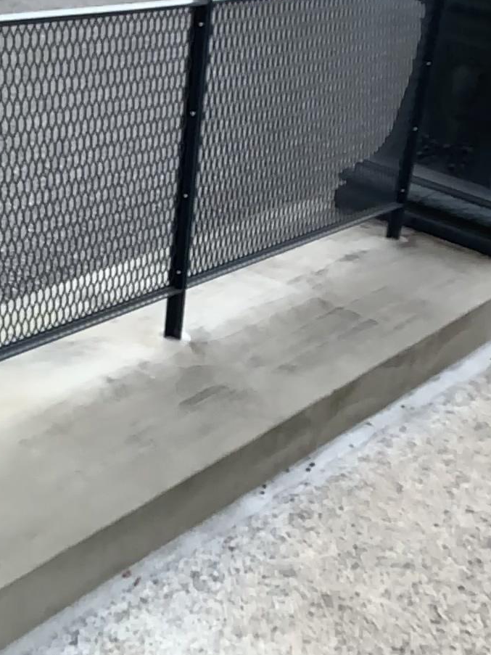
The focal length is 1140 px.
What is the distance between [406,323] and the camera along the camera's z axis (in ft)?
10.2

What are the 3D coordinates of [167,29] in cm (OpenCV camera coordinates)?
(-17, -63, 244)

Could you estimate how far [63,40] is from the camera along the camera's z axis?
222 cm

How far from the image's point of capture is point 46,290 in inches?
95.3

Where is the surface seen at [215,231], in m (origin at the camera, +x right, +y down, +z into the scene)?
(-0.07, -0.24, 2.89)

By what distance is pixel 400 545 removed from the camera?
7.95 feet

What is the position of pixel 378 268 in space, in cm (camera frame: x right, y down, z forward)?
(40, -17, 342)

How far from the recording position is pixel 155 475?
90.5 inches

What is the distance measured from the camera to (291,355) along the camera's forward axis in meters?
2.85

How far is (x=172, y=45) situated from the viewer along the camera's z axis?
2.48 metres

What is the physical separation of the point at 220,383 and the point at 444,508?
0.59 meters

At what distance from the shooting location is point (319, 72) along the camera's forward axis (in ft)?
9.86

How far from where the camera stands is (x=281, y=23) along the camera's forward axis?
2784mm
